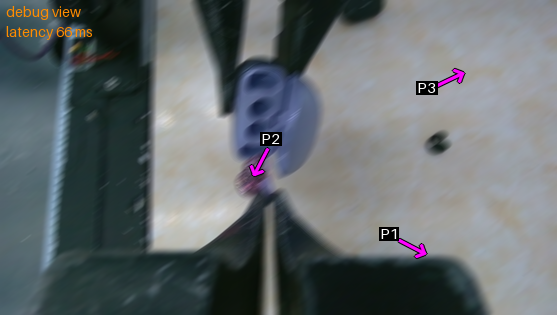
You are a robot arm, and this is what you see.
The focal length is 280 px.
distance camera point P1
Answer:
34.7 cm
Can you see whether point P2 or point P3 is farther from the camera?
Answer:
point P3
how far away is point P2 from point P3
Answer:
40.4 cm
